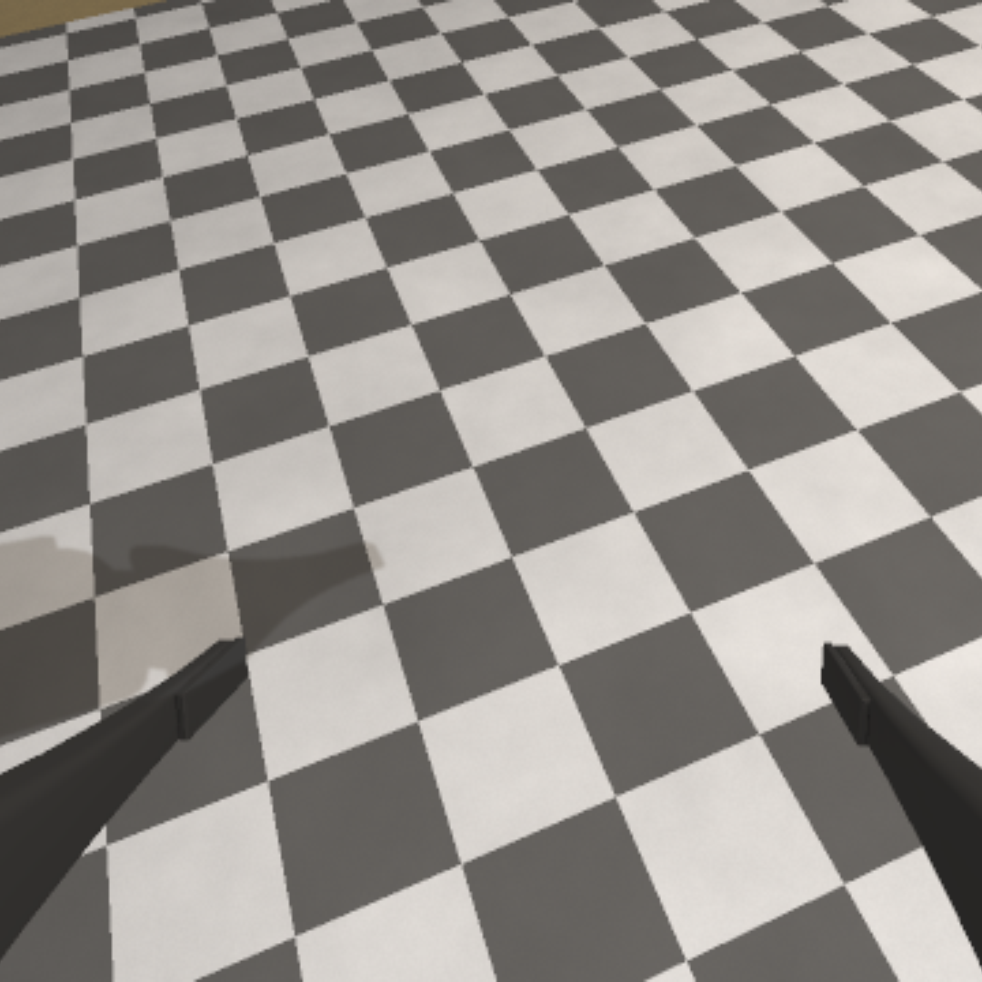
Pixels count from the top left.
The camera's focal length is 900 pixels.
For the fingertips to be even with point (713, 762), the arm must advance 10.0 centimeters.
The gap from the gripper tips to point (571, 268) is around 29.7 centimeters.
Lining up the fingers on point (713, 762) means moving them 4.3 centimeters to the right and 7.3 centimeters down.
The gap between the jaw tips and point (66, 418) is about 31.3 centimeters.
